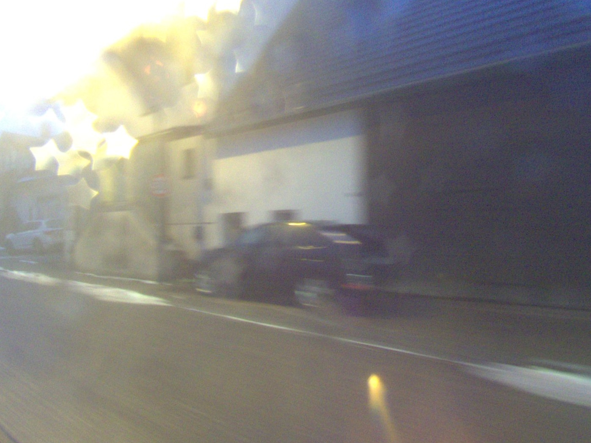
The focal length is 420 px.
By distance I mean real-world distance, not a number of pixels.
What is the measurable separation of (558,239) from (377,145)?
3.42m

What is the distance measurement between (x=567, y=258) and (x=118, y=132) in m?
12.8

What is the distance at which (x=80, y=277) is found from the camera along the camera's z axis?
11.1 metres

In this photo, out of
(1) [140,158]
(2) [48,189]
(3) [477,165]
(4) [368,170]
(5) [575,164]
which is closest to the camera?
(5) [575,164]

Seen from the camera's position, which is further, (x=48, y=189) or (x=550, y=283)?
(x=48, y=189)

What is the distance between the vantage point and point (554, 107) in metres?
7.08

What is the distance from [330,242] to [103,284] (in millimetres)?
6095

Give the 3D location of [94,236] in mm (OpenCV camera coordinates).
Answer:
(-6131, 436, 12330)

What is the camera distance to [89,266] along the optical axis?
1243cm

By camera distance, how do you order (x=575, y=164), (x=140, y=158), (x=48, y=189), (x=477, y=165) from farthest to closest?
(x=48, y=189) > (x=140, y=158) > (x=477, y=165) > (x=575, y=164)

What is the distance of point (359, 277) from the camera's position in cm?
651

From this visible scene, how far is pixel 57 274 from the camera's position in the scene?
11170 millimetres

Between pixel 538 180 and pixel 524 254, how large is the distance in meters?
1.17

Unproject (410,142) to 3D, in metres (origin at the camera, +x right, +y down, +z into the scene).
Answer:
(2.14, -1.46, 8.31)

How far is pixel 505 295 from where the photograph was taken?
748cm

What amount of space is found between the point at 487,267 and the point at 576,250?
4.10 ft

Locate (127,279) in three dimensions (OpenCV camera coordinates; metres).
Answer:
(-4.39, 1.46, 10.65)

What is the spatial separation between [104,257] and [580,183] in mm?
11248

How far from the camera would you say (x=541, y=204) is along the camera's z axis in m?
7.12

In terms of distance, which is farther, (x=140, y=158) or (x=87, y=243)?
(x=87, y=243)

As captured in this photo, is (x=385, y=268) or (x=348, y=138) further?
(x=348, y=138)

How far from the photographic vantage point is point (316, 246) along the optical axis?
668 centimetres

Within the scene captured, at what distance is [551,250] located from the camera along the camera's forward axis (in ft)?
23.5
